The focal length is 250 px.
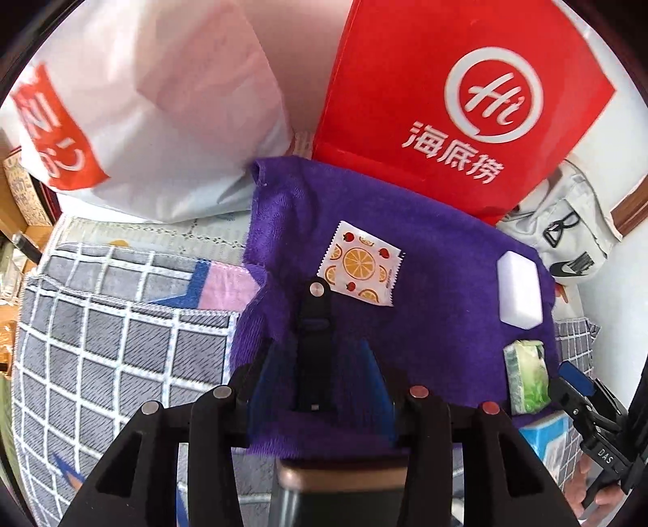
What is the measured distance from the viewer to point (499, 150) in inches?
5.73

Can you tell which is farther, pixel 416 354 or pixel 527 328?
pixel 527 328

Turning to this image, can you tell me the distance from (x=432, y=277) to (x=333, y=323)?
0.107 metres

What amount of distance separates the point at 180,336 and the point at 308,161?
0.540ft

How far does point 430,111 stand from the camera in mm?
134

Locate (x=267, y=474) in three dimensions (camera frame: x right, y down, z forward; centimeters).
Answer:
(-3.5, 12.7, 12.5)

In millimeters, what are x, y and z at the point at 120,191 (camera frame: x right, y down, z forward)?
(-122, -55, 108)

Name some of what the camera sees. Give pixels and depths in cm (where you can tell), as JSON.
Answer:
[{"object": "green tissue pack", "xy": [527, 377]}, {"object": "red paper bag", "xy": [458, 106], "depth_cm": 12.3}, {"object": "white plastic bag", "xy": [162, 114], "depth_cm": 7.4}, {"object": "grey checked blanket", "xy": [101, 345]}, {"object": "white sponge block", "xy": [521, 290], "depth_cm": 20.4}, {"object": "purple towel", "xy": [425, 260], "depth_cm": 21.6}]

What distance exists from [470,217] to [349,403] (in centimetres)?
21.0

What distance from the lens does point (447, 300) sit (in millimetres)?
207

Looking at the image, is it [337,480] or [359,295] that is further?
[359,295]

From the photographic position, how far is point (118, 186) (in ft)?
0.338

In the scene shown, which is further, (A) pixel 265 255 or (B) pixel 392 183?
(B) pixel 392 183

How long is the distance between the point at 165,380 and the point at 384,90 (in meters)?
0.245

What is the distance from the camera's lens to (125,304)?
0.144 m

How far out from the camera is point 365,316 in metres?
0.180

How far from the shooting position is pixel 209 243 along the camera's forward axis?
17.9 centimetres

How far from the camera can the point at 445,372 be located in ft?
0.587
